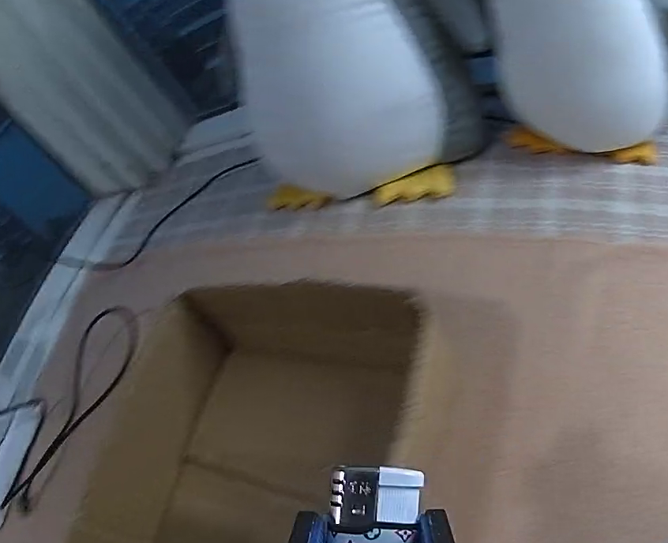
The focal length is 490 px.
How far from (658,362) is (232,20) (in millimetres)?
355

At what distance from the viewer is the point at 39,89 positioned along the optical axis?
19.00 inches

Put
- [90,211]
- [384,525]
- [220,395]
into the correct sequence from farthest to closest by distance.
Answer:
[90,211] → [220,395] → [384,525]

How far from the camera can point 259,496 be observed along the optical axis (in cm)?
24.6

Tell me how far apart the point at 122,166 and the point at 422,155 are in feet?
1.363

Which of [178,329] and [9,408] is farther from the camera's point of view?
[9,408]

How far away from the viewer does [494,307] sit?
26.4cm

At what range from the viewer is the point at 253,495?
247 millimetres

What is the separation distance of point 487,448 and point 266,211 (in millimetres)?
292

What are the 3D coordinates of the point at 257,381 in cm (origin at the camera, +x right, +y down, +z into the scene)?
(-4.9, 6.8, 29.8)

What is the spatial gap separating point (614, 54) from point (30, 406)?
569 mm

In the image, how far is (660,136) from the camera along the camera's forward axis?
299 millimetres

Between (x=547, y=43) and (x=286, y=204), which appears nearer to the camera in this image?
(x=547, y=43)

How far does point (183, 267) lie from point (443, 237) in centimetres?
24.0

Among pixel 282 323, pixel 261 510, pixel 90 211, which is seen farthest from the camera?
pixel 90 211

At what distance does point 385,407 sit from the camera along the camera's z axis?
24.5 cm

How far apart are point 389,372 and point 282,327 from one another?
0.224ft

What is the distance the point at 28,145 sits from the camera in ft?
1.707

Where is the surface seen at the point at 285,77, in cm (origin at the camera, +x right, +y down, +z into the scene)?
(-3.5, -13.8, 32.4)

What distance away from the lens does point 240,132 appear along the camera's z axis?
1.817 ft

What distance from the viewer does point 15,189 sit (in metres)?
0.511

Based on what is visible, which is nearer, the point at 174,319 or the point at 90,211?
the point at 174,319

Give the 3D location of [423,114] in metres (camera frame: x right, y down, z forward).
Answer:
(0.059, -0.112, 0.323)
